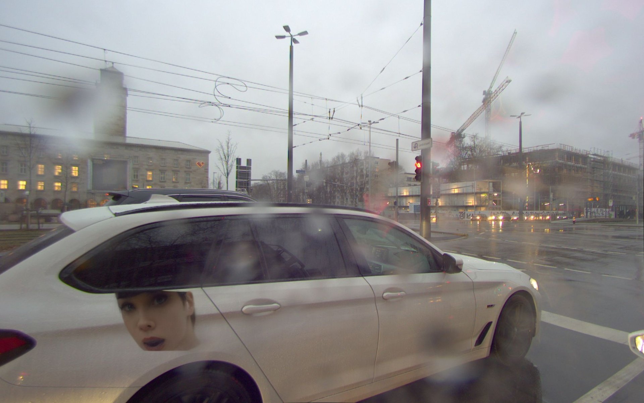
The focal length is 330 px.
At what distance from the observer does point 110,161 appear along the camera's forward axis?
4673 cm

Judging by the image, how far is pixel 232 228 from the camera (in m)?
2.08

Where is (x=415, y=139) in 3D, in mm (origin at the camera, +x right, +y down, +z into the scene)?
(4092, -2811, 14916)

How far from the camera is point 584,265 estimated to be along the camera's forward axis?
8.05 m

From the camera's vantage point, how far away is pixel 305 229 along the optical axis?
7.76 feet

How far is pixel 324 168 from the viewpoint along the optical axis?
23.5 m

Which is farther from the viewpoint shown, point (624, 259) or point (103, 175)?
point (103, 175)

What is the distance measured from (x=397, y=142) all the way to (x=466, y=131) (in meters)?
2.92

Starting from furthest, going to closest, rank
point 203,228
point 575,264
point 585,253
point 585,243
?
point 585,243 → point 585,253 → point 575,264 → point 203,228

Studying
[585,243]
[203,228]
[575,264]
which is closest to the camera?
[203,228]

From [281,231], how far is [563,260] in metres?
8.82

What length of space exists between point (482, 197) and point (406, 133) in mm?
69468

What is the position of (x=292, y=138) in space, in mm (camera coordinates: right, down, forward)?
(-2219, -4441, 23225)

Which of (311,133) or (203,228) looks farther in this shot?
(311,133)

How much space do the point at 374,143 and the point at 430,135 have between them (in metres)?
2.45

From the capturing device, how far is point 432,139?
563 inches

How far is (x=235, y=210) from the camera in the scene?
2.07 meters

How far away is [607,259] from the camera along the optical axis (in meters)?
9.08

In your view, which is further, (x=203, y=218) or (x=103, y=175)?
(x=103, y=175)

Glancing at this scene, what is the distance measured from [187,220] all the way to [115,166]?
53.8 m

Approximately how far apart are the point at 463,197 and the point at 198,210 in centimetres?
8202

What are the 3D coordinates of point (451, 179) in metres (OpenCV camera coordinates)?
(30.78, -5.61, 79.86)

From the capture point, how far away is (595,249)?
11204mm
